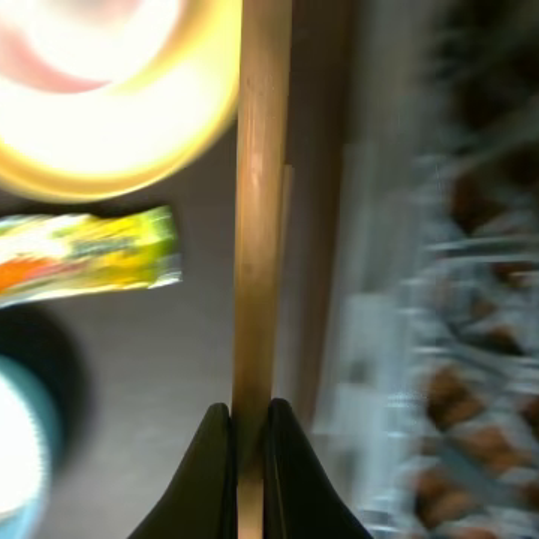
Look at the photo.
the green-and-yellow wrapper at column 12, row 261 horizontal offset from tool tip	12.7 cm to the left
axial distance tip to the green-and-yellow wrapper	17.3 cm
